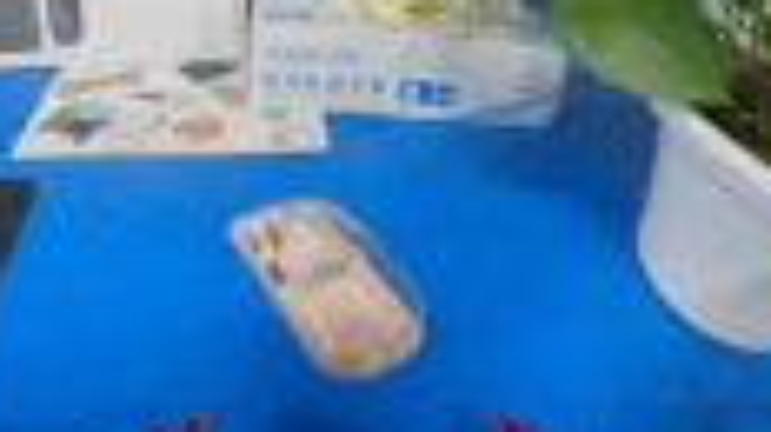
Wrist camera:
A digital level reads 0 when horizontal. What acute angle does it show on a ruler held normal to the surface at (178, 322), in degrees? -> 90
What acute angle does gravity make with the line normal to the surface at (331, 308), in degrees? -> 4
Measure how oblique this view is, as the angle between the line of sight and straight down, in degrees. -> 52
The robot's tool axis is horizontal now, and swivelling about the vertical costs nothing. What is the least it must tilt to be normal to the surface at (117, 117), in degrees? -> 88
